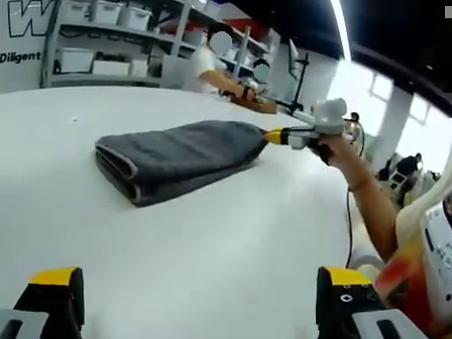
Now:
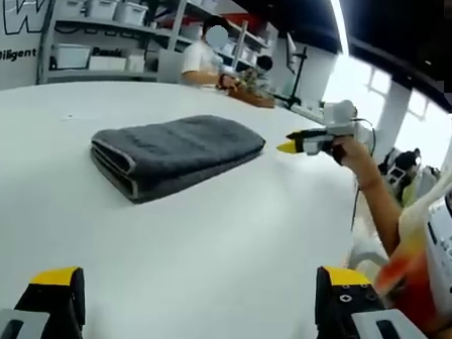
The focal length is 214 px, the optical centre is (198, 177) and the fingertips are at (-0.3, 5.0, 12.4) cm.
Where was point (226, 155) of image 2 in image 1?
[226, 162]
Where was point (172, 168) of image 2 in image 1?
[173, 174]
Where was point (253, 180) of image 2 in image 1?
[254, 186]
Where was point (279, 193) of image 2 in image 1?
[279, 199]
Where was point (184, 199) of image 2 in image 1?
[185, 203]
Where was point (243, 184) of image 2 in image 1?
[244, 189]
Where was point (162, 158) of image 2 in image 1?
[164, 164]
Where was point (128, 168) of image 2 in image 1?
[130, 174]
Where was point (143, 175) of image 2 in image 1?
[145, 180]
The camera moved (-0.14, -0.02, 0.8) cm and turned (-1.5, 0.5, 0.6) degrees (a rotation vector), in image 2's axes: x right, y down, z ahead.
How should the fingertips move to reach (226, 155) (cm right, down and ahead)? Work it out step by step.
In image 1: (226, 162)
Lens distortion: small
Corrected for the turn = (226, 162) rotated by (1.5, -0.5, -0.6) degrees = (224, 156)
Disparity in x = 224 − 226 = -2 px, too small to triangulate
Depth by eye ≈ 35.5 cm
Right of the camera ≈ 4.6 cm
Down from the camera ≈ -3.5 cm
Offset = (right, down, depth) − fingertips = (4.6, -3.5, 35.5) − (-0.3, 5.0, 12.4) = (4.9, -8.5, 23.1) cm
If I closed now, would that point be between the fingertips? no
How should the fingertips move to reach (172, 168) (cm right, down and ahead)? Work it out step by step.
In image 1: (173, 174)
Lens distortion: small
Corrected for the turn = (173, 174) rotated by (1.5, -0.5, -0.6) degrees = (171, 169)
Disparity in x = 171 − 172 = -1 px, too small to triangulate
Depth by eye ≈ 26.8 cm
Right of the camera ≈ -3.4 cm
Down from the camera ≈ -1.0 cm
Offset = (right, down, depth) − fingertips = (-3.4, -1.0, 26.8) − (-0.3, 5.0, 12.4) = (-3.1, -6.0, 14.4) cm
If I closed now, would that point be between the fingertips? no
